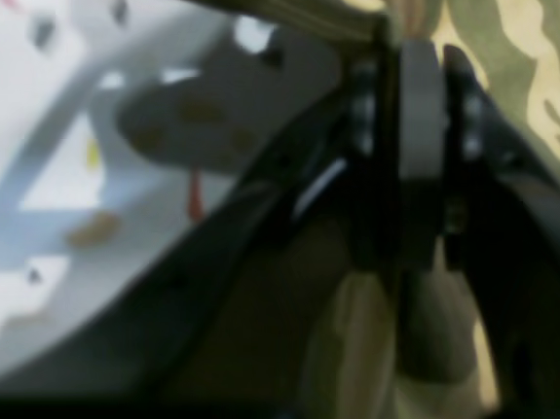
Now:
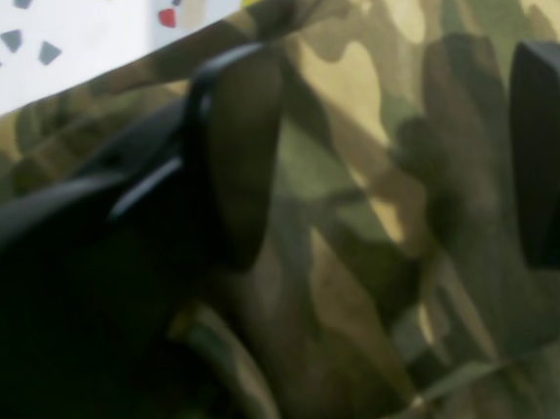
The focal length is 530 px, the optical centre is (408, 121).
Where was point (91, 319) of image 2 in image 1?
on the gripper
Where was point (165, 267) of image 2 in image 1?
on the gripper
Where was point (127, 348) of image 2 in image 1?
on the gripper
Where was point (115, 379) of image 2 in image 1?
on the gripper
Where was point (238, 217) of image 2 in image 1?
on the gripper
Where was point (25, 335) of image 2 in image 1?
on the gripper
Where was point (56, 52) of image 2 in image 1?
out of view
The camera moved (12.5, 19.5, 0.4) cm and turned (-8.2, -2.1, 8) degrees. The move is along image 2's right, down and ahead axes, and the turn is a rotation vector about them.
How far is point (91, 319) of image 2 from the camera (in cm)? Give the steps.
Match in image 1: it moves with the camera, so can't triangulate
Estimated depth ~ 6.6 cm
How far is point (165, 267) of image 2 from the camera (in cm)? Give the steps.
Match in image 1: it moves with the camera, so can't triangulate
Estimated depth ~ 8.0 cm
